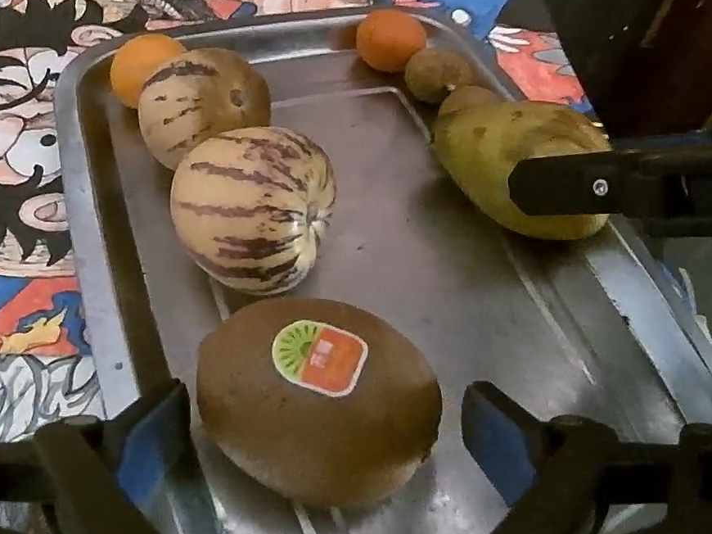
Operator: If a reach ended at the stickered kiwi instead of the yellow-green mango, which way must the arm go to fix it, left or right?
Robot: right
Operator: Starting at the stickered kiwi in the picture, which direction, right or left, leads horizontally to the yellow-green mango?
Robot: right
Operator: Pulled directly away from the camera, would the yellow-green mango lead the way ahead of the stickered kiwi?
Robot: yes
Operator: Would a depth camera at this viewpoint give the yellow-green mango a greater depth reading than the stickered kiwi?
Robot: yes
